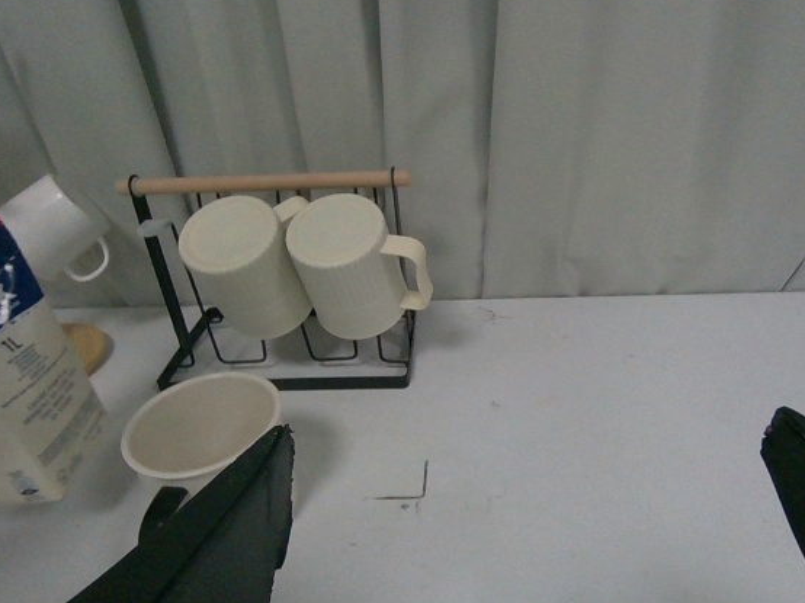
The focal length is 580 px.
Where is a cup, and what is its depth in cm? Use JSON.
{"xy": [346, 255], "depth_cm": 41.4}
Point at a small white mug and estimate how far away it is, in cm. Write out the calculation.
Pixel: (53, 230)
Edges: (27, 187), (92, 278)
Size in the image = √((92 − 27)² + (278 − 187)²) = 112 px
True size ≈ 9.6 cm
Depth = focal length × true size ÷ size in the image = 580 × 9.6 ÷ 112 = 49.7 cm
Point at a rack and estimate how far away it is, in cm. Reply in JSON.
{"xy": [381, 363], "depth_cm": 53.5}
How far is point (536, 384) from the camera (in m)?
0.515
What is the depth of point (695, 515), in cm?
39.1
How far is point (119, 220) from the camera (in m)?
0.566
